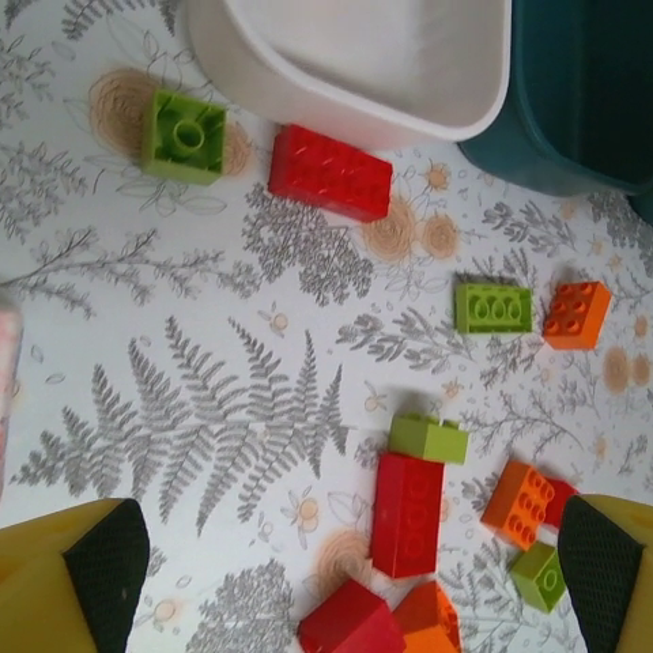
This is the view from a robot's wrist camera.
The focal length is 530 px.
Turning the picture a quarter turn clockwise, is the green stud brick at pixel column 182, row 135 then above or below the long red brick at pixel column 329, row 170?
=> above
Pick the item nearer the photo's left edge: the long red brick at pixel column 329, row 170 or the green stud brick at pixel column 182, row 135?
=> the green stud brick
